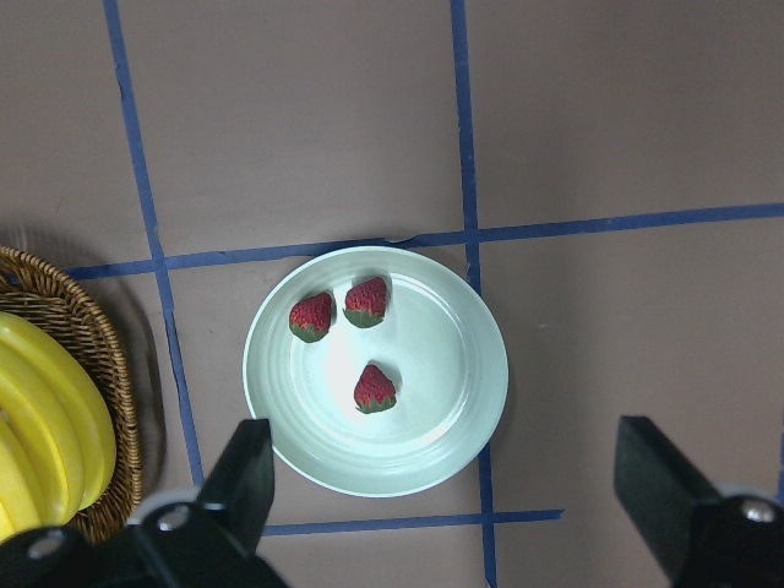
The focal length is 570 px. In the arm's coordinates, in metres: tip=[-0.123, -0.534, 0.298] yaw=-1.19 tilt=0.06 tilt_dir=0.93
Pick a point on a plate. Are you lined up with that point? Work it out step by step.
Plate: at (453, 429)
Spot straight below the gripper: (437, 287)
Error right in the image ≈ 0.013 m
Error up in the image ≈ -0.115 m
Image right, in the arm's axes = (cos(yaw), sin(yaw)) = (cos(-1.19), sin(-1.19)) = (0.372, -0.928)
Image up, in the arm's axes = (-sin(yaw), cos(yaw)) = (0.928, 0.372)
Move = error right × image right + error up × image up = 0.013 × (0.372, -0.928) + (-0.115) × (0.928, 0.372) = (-0.102, -0.055) m
Target = tip + move = (-0.123, -0.534) + (-0.102, -0.055) = (-0.225, -0.589) m
Length of the move = √((-0.102)² + (-0.055)²) = 0.116 m
Lined up (within 0.02 m)? 0.116 ≥ 0.02, so no
